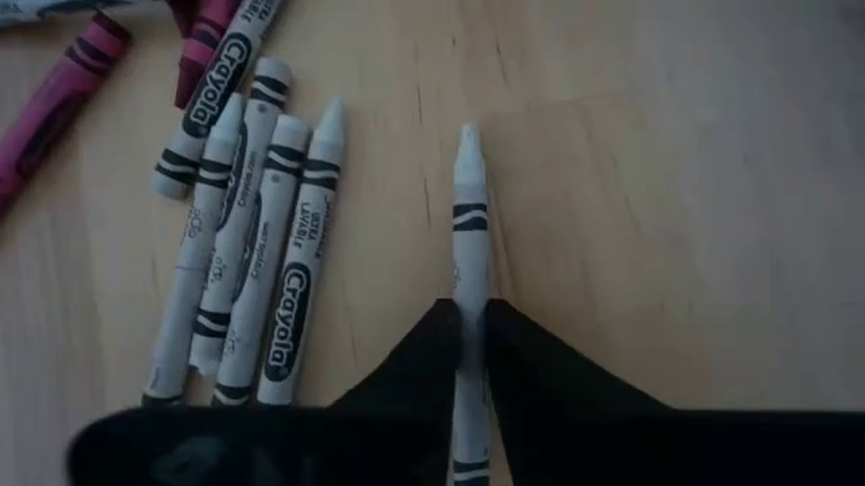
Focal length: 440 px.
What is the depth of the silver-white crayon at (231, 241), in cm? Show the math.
True size ≈ 7.7 cm
Edges: (199, 372), (276, 60)
Apparent size = √((276 - 199)² + (372 - 60)²) = 321 px
Distance from the camera = focal length · true size / apparent size = 440 · 7.7 / 321 = 10.6 cm
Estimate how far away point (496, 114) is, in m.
0.106
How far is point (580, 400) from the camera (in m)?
0.060
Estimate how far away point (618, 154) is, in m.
0.104
